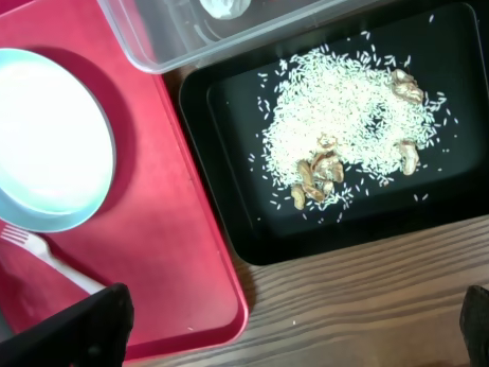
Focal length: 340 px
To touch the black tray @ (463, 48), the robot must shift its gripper 5.6 inches right, 1.9 inches up and 9.5 inches forward.
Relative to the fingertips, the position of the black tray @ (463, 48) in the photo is higher.
